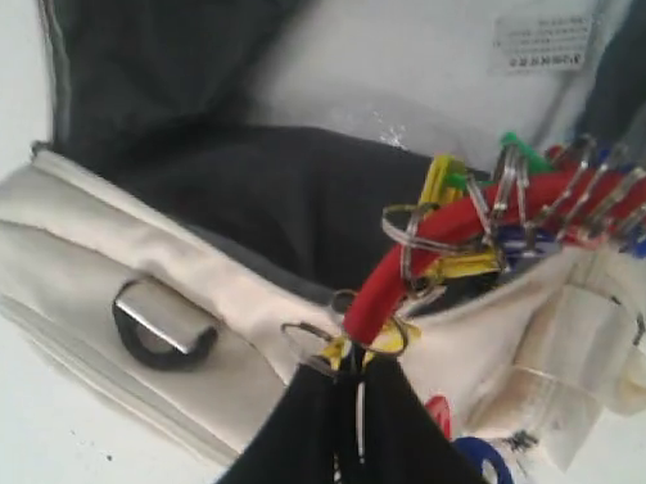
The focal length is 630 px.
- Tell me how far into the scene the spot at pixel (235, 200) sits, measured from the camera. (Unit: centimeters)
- Depth: 27.9 cm.
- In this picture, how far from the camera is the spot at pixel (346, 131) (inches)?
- Close to 14.0 in.
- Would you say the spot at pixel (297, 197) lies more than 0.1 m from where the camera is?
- yep
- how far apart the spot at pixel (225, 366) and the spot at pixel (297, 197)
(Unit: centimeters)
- That's roughly 7.9 cm.
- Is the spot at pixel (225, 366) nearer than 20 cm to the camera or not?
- nope
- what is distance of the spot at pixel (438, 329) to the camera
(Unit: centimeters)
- 23.2 cm from the camera.
